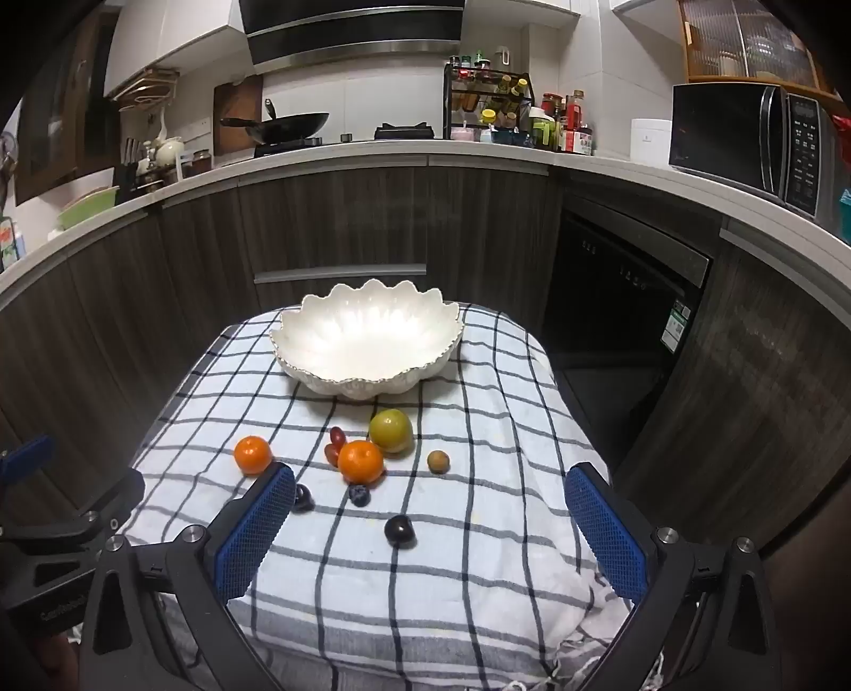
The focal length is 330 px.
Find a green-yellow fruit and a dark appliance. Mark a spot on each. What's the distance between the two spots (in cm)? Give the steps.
Green-yellow fruit: pixel (391, 432), depth ≈ 33.1 cm
Dark appliance: pixel (627, 286), depth ≈ 56.0 cm
Gap in the image plane ≈ 49.4 cm
Depth gap = 56.0 - 33.1 = 22.9 cm
Distance = √(gap in the image plane² + depth gap²) = √(49.4² + 22.9²) = 54.4 cm
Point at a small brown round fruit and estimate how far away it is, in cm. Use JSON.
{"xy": [439, 461], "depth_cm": 32.5}
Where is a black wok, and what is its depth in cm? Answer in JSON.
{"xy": [279, 131], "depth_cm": 82.3}
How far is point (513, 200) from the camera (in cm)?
85.0
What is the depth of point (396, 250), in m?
0.939
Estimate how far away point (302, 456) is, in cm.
34.3
